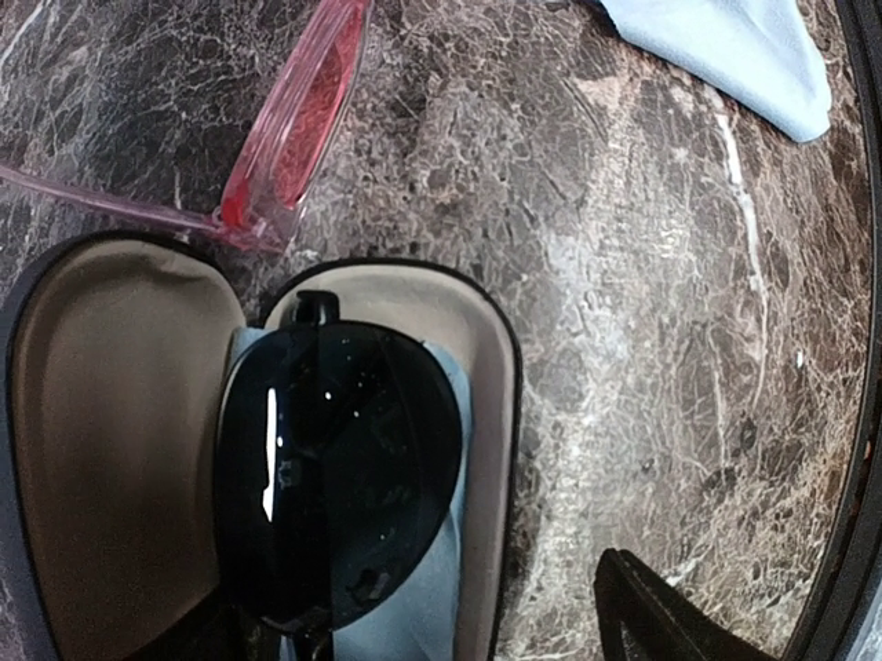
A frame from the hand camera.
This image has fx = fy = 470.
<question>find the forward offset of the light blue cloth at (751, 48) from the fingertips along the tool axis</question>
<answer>0.084 m</answer>
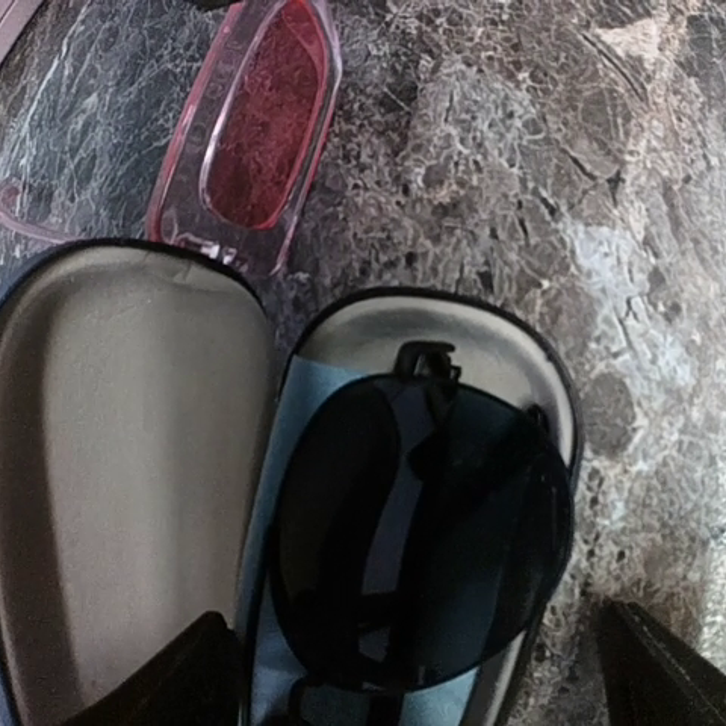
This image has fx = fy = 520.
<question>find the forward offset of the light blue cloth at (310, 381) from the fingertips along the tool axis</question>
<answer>0.025 m</answer>
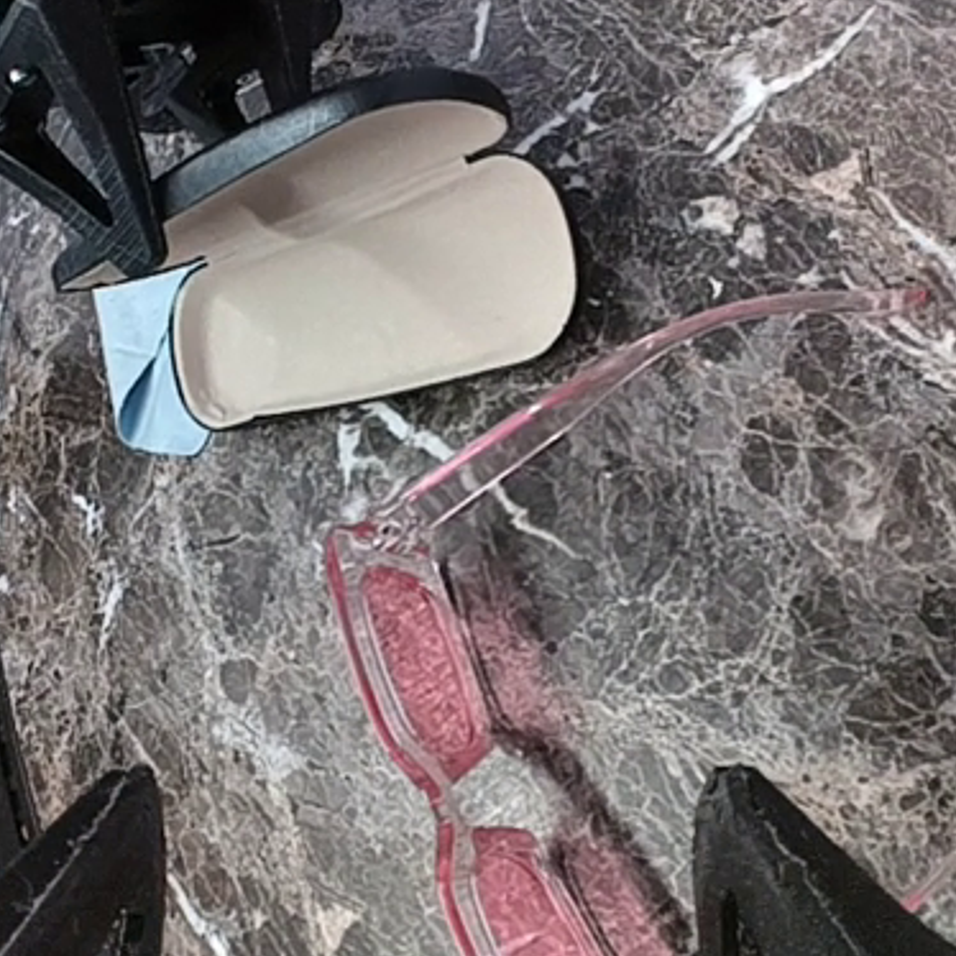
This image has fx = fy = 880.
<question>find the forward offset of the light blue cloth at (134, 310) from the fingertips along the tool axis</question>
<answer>0.286 m</answer>
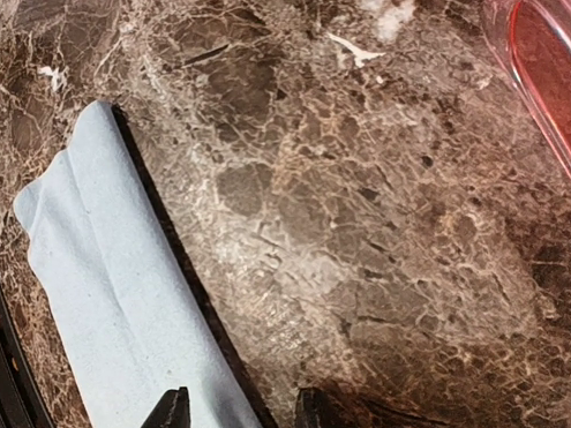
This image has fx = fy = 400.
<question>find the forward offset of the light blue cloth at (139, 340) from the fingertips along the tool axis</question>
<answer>0.028 m</answer>
